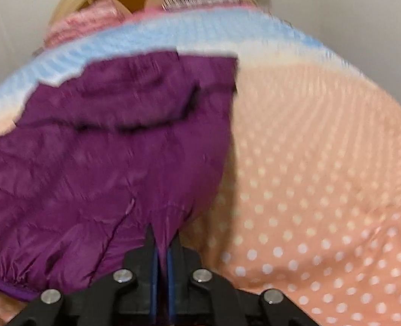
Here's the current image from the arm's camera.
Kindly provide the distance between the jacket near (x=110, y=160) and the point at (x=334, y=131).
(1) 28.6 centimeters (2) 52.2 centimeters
(1) 28.6 centimeters

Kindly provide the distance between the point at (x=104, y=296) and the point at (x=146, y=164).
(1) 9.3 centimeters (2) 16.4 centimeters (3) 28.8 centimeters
(2) 16.4 centimeters

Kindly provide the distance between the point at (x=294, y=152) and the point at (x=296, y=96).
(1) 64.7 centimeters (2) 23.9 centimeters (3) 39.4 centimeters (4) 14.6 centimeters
(4) 14.6 centimeters

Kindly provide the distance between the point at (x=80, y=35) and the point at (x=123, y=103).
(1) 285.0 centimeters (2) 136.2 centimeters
(2) 136.2 centimeters

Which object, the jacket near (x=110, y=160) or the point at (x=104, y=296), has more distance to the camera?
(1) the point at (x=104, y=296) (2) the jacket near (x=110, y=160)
(2) the jacket near (x=110, y=160)

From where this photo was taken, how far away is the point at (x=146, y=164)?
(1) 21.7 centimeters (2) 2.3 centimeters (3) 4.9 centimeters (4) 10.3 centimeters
(1) 21.7 centimeters

